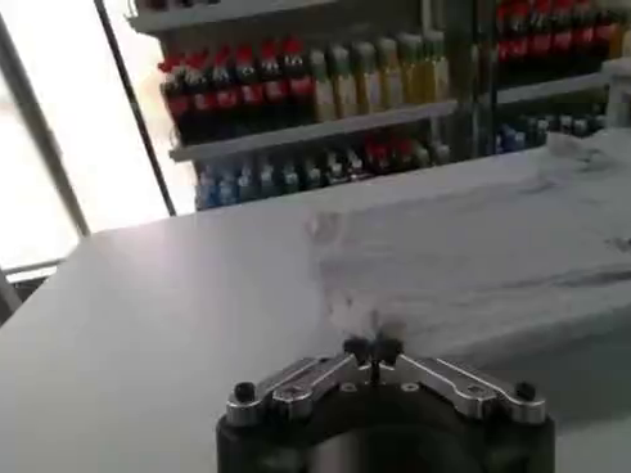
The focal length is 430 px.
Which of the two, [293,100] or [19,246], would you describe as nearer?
[293,100]

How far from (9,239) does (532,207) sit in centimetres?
237.1

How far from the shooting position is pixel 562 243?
353mm

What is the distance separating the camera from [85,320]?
0.402 metres

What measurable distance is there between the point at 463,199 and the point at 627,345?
24.0 centimetres

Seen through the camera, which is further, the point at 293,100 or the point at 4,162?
the point at 4,162

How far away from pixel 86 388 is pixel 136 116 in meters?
0.996

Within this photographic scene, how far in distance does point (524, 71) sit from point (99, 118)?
1.685 meters

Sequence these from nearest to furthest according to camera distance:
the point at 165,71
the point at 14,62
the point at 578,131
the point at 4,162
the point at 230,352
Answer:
the point at 230,352 → the point at 165,71 → the point at 578,131 → the point at 14,62 → the point at 4,162

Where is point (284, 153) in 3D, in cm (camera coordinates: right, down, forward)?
(-10.8, -29.9, 155.0)

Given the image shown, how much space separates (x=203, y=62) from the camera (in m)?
1.292

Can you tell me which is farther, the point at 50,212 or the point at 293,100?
the point at 50,212

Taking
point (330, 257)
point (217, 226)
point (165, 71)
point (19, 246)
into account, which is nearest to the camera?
point (330, 257)

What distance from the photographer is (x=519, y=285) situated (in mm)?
302

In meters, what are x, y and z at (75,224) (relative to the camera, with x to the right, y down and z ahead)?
(-1.099, -0.055, 2.021)

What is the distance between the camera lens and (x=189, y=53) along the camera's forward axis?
1506mm

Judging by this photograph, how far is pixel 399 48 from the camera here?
1.270m

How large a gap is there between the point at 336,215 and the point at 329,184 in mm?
908

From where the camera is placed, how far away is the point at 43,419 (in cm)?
29.7

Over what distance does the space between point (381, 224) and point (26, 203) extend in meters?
2.113

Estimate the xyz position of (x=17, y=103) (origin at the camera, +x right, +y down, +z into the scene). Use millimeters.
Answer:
(-1197, -535, 1794)

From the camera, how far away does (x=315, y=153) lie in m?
1.543

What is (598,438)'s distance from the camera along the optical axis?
206 millimetres
